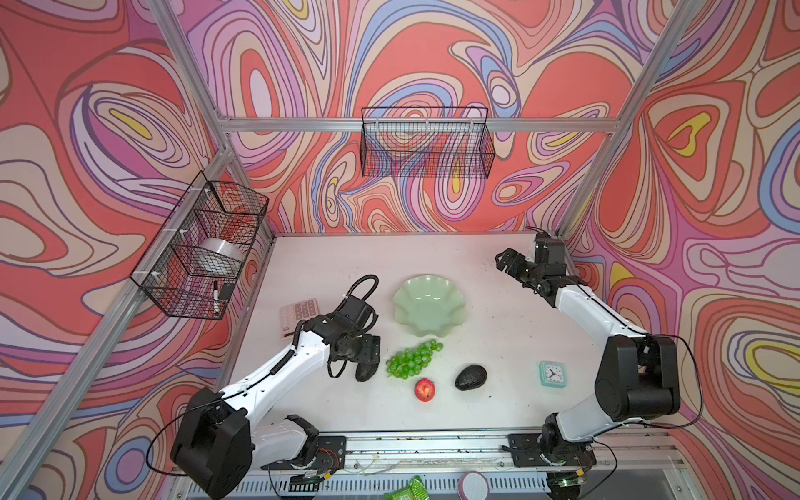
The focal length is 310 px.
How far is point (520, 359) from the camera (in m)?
0.91
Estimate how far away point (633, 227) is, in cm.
89.0
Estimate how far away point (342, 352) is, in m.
0.61
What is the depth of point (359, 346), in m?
0.72
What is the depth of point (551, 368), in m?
0.87
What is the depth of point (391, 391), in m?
0.85
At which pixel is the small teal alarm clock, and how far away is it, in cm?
(553, 373), 85.8 cm
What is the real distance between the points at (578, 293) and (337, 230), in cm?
92.2
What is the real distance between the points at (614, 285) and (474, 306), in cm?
44.4
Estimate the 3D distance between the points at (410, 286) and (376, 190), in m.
0.38
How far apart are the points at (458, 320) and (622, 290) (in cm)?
51.2
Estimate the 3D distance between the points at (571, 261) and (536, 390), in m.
0.59
